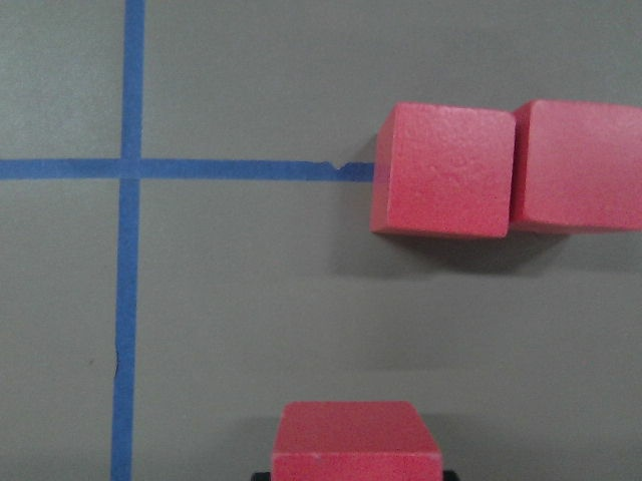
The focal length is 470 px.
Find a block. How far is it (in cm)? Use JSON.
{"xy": [444, 157], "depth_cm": 19.2}
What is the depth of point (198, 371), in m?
0.233
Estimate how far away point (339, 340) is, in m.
0.236
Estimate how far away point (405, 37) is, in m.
0.242
